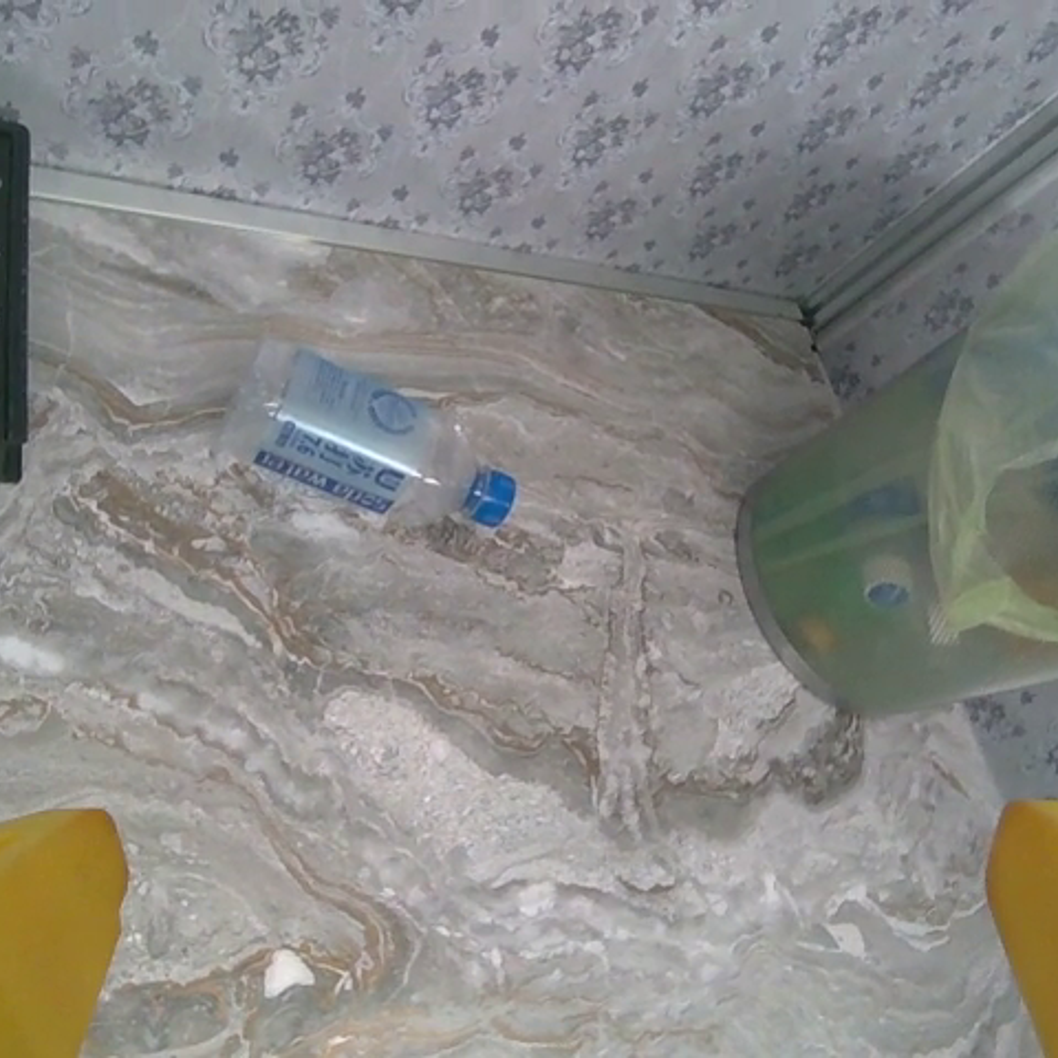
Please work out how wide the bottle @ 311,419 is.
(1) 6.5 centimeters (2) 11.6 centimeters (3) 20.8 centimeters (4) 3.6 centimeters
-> 1
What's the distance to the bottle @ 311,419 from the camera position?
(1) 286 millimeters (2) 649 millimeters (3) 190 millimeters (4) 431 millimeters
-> 4
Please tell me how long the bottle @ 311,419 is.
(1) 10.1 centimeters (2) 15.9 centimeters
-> 2
